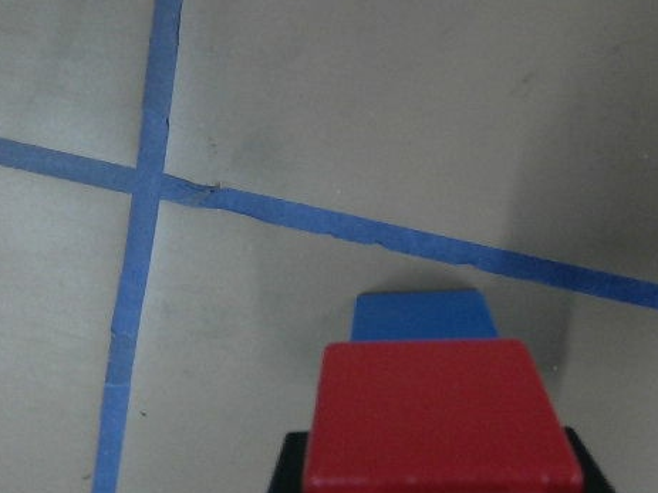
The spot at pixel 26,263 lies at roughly 260mm from the camera.
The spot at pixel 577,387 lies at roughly 258mm from the camera.
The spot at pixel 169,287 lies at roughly 258mm from the camera.
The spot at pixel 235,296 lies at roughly 257mm from the camera.
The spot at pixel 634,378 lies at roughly 255mm from the camera.
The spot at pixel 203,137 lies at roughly 239mm from the camera.
